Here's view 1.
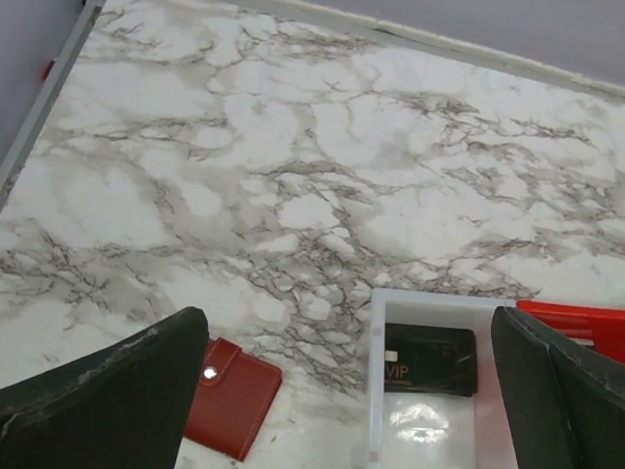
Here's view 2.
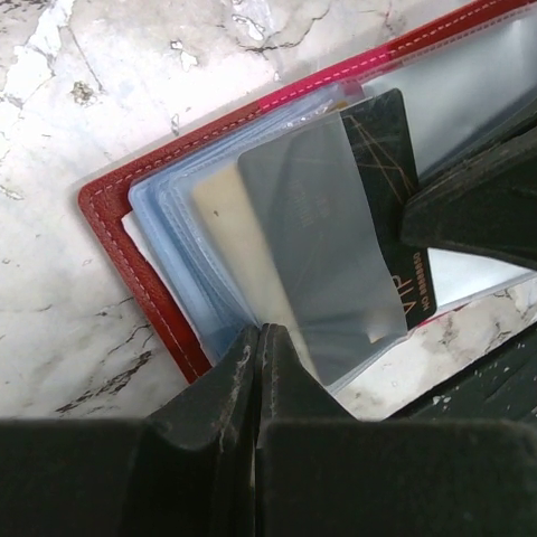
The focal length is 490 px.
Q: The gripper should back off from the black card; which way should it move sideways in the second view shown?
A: left
